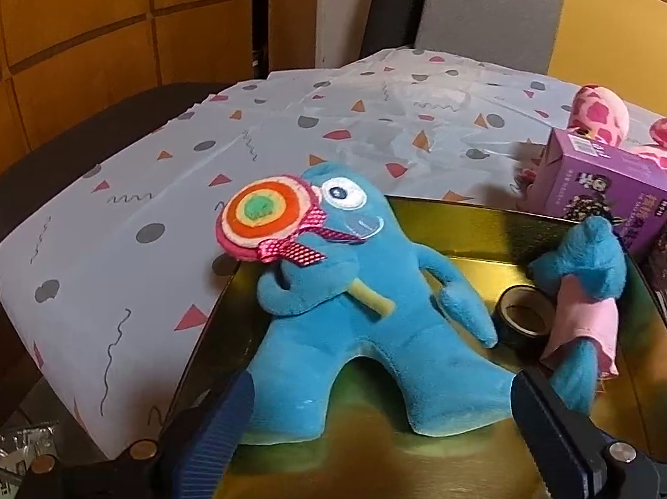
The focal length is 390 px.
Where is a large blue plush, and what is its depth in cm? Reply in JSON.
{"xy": [452, 391], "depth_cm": 17.8}
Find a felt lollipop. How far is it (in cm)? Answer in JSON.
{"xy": [260, 225], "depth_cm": 19.7}
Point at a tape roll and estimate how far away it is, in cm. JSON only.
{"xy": [522, 315], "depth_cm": 26.5}
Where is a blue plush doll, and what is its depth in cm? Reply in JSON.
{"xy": [585, 272], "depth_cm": 22.0}
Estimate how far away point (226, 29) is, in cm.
89.2
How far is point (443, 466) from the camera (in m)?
0.187
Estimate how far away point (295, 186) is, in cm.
21.6
